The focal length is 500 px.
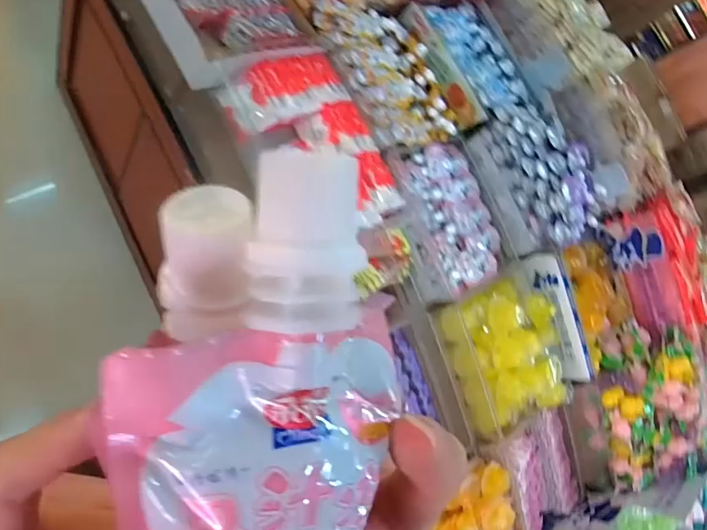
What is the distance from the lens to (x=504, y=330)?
980mm

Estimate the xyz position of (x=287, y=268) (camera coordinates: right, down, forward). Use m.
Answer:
(-0.010, 0.000, 0.074)

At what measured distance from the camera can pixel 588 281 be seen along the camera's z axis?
1038 millimetres

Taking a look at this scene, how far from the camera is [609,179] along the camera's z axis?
1059mm

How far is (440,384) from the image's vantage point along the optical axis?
103.3 centimetres

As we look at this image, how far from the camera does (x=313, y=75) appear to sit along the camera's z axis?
0.90 meters

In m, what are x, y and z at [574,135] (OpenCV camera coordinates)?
(0.580, -0.337, 1.162)

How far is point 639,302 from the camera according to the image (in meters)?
1.11

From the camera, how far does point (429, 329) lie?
1.02 metres

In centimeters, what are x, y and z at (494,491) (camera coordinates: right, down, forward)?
(31.0, 43.2, 91.1)

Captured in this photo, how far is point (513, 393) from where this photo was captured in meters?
0.96

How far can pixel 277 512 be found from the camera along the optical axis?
0.257 feet
